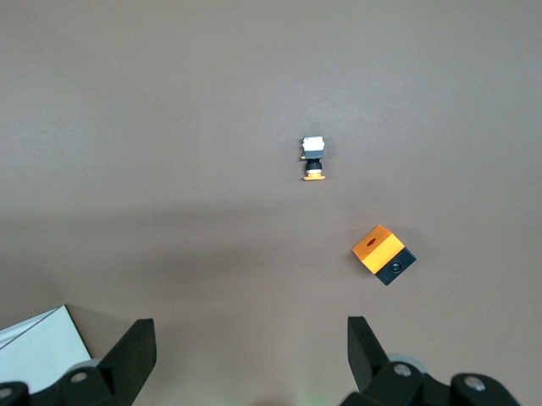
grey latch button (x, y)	Can't see any grey latch button
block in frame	Y
